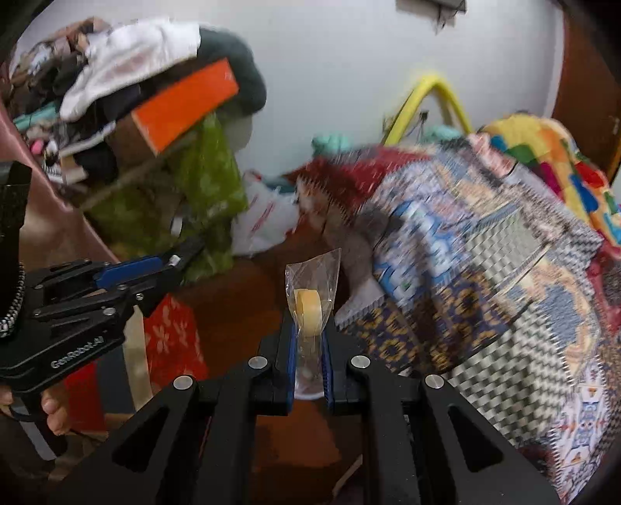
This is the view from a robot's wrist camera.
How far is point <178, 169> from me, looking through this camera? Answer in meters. The camera is 0.463 m from point <178, 169>.
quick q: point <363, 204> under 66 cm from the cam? yes
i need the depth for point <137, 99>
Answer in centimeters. Point <137, 99> sits about 34.4 cm away.
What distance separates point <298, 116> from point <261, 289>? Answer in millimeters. Roughly 746 mm.
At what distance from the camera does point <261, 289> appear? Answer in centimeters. The depth is 87.0 cm.
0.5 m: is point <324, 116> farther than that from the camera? yes
